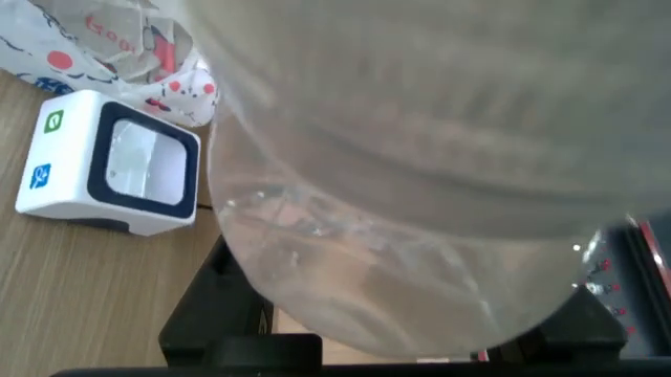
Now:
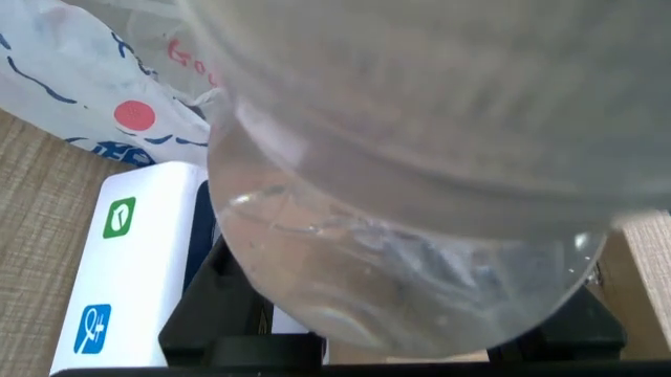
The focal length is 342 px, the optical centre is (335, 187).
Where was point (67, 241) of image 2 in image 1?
[21, 134]
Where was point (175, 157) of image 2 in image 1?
[87, 87]
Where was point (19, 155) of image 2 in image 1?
out of view
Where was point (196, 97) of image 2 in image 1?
[109, 57]
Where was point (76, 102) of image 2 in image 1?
[23, 50]
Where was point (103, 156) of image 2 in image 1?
[41, 88]
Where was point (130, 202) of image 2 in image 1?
[60, 113]
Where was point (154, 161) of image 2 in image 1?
[74, 90]
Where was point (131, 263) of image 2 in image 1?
[61, 143]
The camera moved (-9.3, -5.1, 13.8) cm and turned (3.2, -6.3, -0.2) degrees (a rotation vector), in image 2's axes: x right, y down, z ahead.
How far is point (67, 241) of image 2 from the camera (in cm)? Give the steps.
Same point in image 1: (21, 134)
Lens distortion: small
Without the rotation = (21, 134) rotated by (-3.2, 6.3, 0.2) degrees = (86, 156)
Disparity in y = 156 - 241 = -85 px
Pixels from centre = 156 - 187 = -31 px
Depth = (focal length × move down - pixels from centre × move ahead) / disparity = (342 × (-5.1) - (-31) × 13.8) / (-85) = (-1744.2 - (-427.8)) / (-85) = -1316.4 / (-85) = 15.5 cm
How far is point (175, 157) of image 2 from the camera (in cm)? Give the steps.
Same point in image 1: (87, 87)
Lens distortion: small
Without the rotation = (87, 87) rotated by (-3.2, 6.3, 0.2) degrees = (144, 113)
Disparity in y = 113 - 157 = -44 px
Pixels from centre = 113 - 187 = -74 px
Depth = (focal length × move down - pixels from centre × move ahead) / disparity = (342 × (-5.1) - (-74) × 13.8) / (-44) = (-1744.2 - (-1021.2)) / (-44) = -723 / (-44) = 16.4 cm
